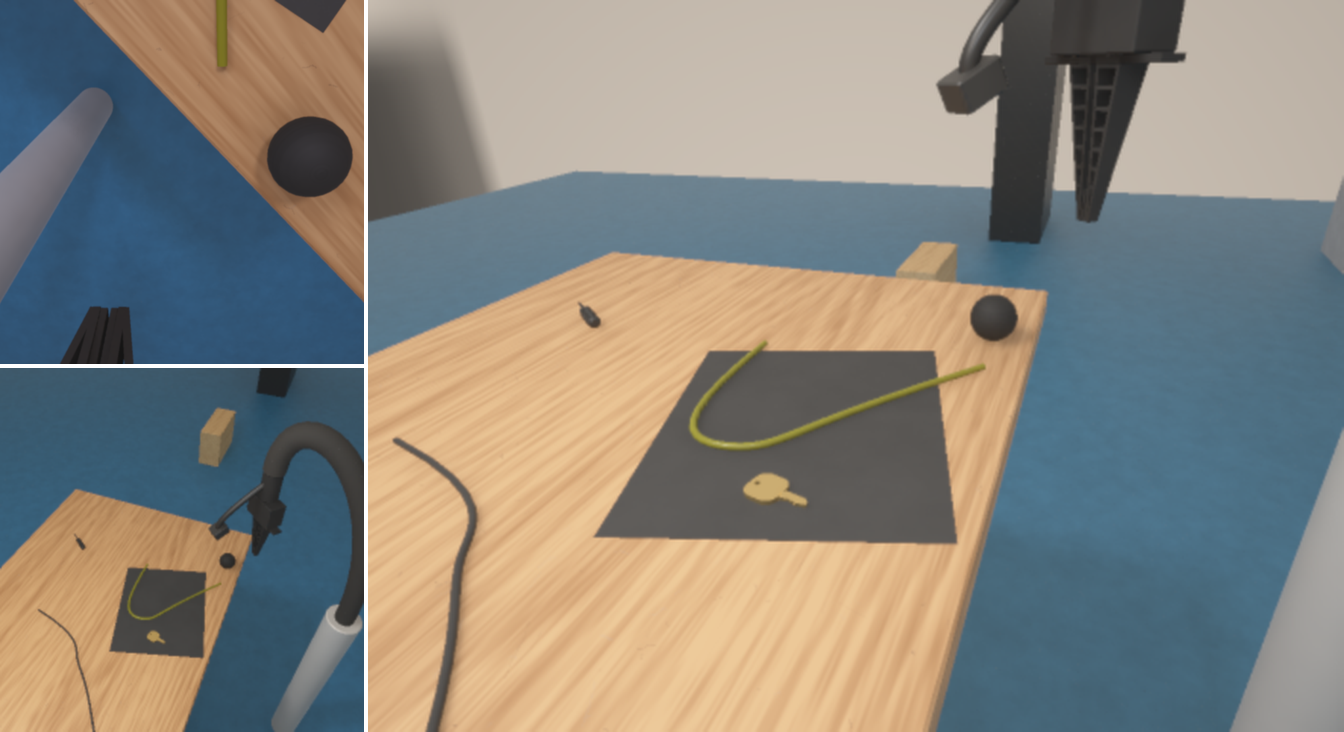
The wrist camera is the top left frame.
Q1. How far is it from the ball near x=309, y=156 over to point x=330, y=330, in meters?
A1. approx 1.298 meters

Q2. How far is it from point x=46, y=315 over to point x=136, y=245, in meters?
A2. approx 0.433 meters

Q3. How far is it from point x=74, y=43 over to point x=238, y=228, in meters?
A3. approx 0.670 meters

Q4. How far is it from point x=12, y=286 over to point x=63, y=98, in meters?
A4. approx 0.669 meters

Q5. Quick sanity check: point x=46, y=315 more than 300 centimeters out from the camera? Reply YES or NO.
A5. NO

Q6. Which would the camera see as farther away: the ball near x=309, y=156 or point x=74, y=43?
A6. Point x=74, y=43, it's more distant.

